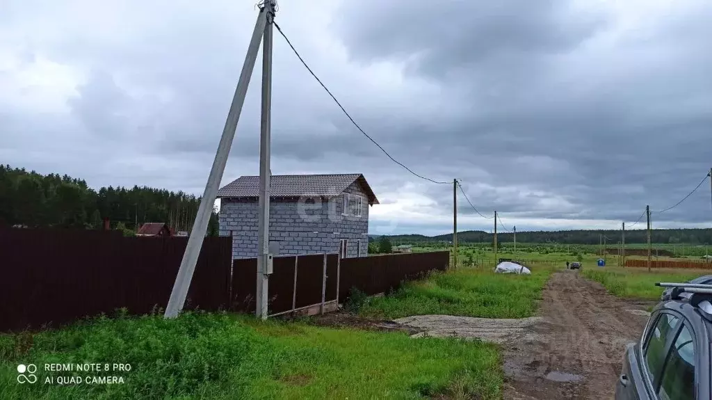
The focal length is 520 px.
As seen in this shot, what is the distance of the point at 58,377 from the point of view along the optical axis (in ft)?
15.6

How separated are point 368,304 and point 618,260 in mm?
66511

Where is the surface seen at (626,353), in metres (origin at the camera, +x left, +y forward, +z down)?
(-2.19, 4.20, 1.24)

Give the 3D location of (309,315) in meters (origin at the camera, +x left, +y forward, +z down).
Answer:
(1.17, 12.95, 2.89)

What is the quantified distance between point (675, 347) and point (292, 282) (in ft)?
33.0

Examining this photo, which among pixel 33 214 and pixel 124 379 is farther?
pixel 33 214

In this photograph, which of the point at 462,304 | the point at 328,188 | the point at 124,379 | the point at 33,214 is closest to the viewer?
the point at 124,379

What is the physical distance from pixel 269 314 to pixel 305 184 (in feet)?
36.2

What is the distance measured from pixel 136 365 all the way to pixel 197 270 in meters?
4.57

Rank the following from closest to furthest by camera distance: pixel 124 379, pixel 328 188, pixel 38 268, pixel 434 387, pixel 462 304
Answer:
1. pixel 124 379
2. pixel 434 387
3. pixel 38 268
4. pixel 462 304
5. pixel 328 188

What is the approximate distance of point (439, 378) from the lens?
20.8 feet

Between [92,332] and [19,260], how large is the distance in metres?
1.37

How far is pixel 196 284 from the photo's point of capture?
9.76 meters

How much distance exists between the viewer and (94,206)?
52844 millimetres

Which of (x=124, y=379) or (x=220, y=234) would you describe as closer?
(x=124, y=379)

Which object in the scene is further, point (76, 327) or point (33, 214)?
point (33, 214)

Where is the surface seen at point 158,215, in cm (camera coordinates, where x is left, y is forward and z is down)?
(2429, 6378, 188)

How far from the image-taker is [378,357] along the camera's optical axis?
7.44 meters

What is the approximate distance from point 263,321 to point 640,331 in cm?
877

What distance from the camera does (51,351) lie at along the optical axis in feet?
19.6

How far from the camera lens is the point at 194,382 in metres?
5.12

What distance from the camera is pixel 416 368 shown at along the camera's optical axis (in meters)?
6.80

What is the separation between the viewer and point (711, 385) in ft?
7.15
